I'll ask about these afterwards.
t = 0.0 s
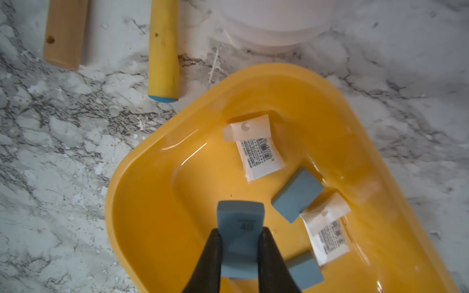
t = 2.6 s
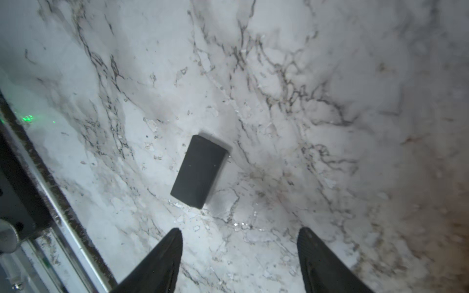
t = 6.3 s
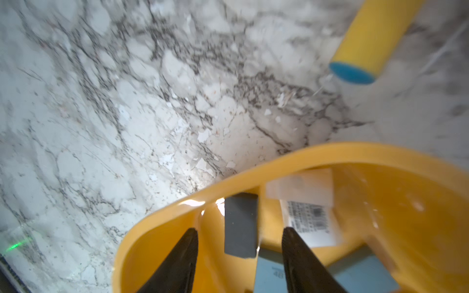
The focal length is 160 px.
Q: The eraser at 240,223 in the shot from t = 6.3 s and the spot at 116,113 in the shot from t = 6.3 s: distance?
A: about 146 millimetres
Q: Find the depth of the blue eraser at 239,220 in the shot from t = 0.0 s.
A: about 83 millimetres
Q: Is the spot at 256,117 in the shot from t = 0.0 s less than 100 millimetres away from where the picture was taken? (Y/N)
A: N
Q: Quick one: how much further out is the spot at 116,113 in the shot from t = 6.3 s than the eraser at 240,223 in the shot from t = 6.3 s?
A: about 32 millimetres
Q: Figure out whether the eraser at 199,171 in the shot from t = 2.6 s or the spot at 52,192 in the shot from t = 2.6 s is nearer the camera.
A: the eraser at 199,171 in the shot from t = 2.6 s
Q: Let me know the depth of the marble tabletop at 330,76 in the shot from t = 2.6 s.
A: about 102 millimetres
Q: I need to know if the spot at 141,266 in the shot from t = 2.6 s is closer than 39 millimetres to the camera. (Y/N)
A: N
